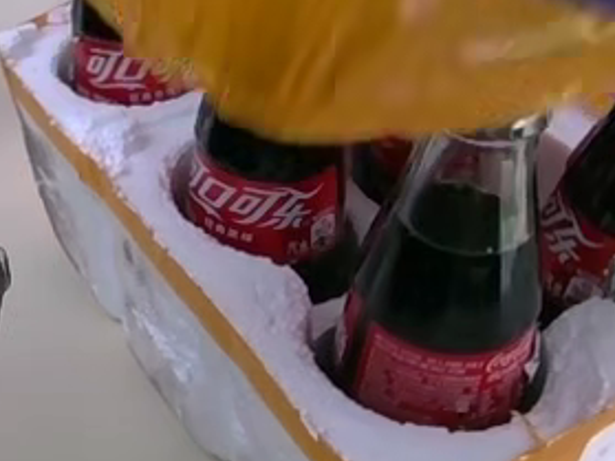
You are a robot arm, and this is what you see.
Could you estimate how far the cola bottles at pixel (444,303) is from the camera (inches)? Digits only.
8.2
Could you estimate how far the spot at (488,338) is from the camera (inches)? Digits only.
8.4
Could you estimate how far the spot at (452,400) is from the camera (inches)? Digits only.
8.7
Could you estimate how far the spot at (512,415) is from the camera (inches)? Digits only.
8.8
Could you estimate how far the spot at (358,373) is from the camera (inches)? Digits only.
9.1
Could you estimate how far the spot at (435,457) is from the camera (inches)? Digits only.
8.2
